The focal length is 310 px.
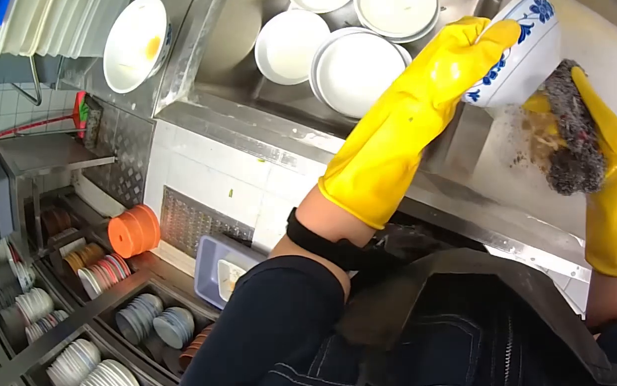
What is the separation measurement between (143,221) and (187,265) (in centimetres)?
37.6

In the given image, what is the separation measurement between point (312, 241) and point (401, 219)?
0.814 ft

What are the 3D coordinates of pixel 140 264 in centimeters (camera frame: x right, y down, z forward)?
(-112.3, 43.9, 174.4)

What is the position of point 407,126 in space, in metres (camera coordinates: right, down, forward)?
(0.088, -0.060, 0.261)

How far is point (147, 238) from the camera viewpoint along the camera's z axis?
1656 millimetres

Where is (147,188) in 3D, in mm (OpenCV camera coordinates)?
(-1024, -29, 1739)

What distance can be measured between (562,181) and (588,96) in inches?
4.11

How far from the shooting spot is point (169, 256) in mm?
1764

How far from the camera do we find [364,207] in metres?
0.276

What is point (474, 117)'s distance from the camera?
1.399ft

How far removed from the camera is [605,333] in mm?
204

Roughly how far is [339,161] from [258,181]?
121.1 cm

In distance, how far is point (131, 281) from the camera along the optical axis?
151.9 centimetres

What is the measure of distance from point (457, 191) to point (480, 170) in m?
0.128

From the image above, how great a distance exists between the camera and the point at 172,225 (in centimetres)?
173.0

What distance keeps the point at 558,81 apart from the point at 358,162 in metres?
0.239

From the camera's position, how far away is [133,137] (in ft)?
5.588

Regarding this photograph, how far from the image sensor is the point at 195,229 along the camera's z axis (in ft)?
5.454
